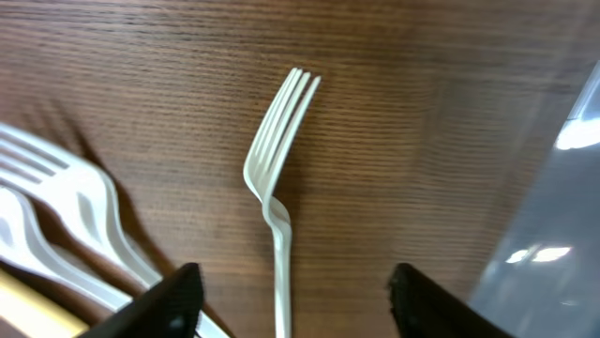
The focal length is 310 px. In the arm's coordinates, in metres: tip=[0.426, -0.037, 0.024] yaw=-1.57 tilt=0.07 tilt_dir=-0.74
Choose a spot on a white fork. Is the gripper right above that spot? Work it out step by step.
White fork: pixel (265, 167)
Spot straight below the gripper: (293, 217)
Error right in the picture ≈ -0.011 m
Error up in the picture ≈ 0.023 m
Picture right, in the arm's axes = (cos(yaw), sin(yaw)) = (cos(-1.57), sin(-1.57)) = (0.001, -1.000)
Picture up, in the arm's axes = (-sin(yaw), cos(yaw)) = (1.000, 0.001)
Move = error right × picture right + error up × picture up = -0.011 × (0.001, -1.000) + 0.023 × (1.000, 0.001) = (0.023, 0.011) m
Goal = tip + move = (0.426, -0.037) + (0.023, 0.011) = (0.449, -0.026) m
Distance to move = √(0.023² + 0.011²) = 0.025 m
Lined up (within 0.02 m)? 0.025 ≥ 0.02, so no
